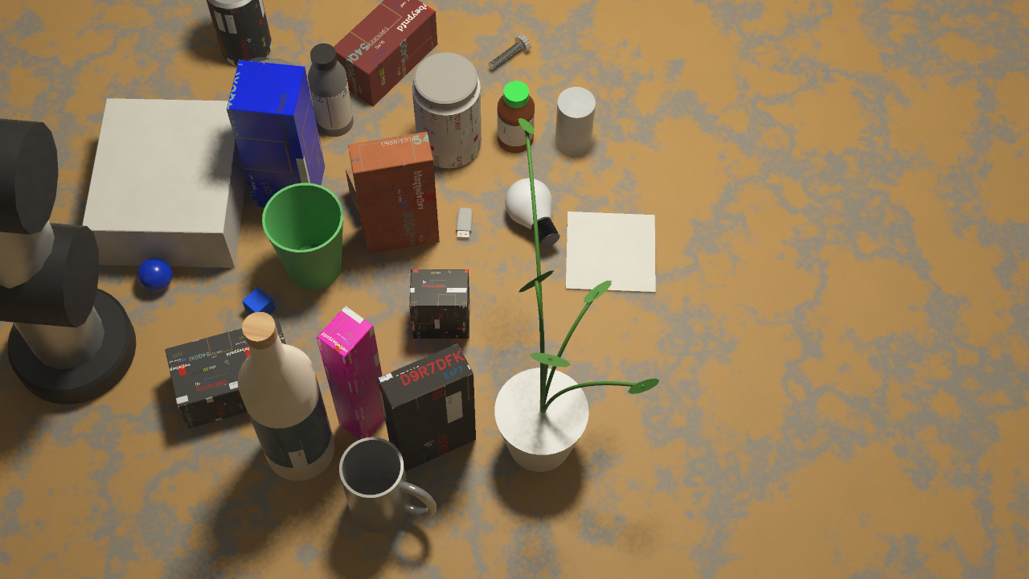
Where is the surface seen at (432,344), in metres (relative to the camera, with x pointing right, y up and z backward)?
(-0.095, -0.063, -1.590)

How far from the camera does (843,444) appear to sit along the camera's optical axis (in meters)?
1.54

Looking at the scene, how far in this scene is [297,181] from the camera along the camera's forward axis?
161.1cm

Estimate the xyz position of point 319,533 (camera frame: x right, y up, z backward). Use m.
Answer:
(-0.209, -0.261, -1.483)

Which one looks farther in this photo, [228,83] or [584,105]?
[228,83]

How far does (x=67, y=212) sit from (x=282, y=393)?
0.50 meters

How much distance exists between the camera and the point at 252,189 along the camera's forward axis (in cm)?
163.9

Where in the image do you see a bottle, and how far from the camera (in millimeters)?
(284,402), 1340 millimeters

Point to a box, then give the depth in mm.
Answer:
(395, 192), 1538 mm

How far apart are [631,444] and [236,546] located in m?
0.44

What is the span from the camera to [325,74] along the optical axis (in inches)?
63.92

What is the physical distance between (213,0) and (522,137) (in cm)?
40.8

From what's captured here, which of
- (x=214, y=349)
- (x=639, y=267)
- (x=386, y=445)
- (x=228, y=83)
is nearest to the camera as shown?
(x=386, y=445)

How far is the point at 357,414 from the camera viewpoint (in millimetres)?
1460

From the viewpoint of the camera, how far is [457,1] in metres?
1.83

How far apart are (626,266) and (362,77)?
0.40 m

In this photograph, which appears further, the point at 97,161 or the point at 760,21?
the point at 760,21

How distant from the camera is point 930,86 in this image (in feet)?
5.80

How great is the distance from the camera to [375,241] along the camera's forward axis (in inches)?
63.85
